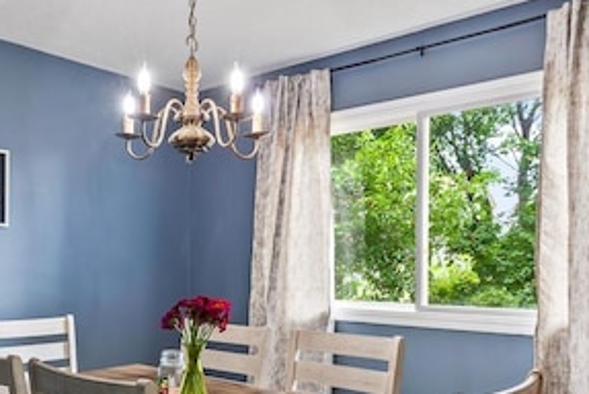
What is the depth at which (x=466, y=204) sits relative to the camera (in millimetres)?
3435

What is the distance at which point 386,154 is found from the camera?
371cm

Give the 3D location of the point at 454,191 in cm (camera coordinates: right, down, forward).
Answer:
(81, -1, 348)

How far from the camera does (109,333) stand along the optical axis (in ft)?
12.3

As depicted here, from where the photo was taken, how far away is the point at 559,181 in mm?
3043

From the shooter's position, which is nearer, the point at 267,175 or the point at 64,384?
the point at 64,384

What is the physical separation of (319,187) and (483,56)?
1063 mm

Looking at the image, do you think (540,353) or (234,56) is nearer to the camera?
(540,353)

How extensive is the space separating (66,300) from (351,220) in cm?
178

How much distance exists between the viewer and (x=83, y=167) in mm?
3680

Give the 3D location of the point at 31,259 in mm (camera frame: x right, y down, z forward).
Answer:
(-1520, 355, 3330)

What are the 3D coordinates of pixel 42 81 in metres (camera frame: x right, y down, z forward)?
(-1.49, -0.68, 3.50)

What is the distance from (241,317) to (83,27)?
2041 millimetres

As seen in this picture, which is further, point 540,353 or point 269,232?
point 269,232

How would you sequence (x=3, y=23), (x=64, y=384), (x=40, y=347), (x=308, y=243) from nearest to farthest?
(x=64, y=384) < (x=40, y=347) < (x=3, y=23) < (x=308, y=243)

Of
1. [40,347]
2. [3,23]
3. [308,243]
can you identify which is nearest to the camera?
[40,347]

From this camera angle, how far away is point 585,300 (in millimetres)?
2836

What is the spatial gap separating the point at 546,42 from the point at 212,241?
225 cm

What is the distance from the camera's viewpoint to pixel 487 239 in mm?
3353

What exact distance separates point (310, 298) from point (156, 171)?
4.60 ft

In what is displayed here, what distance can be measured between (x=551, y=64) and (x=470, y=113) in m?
0.47

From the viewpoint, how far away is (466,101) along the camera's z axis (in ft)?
11.1

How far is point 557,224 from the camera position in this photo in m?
3.01
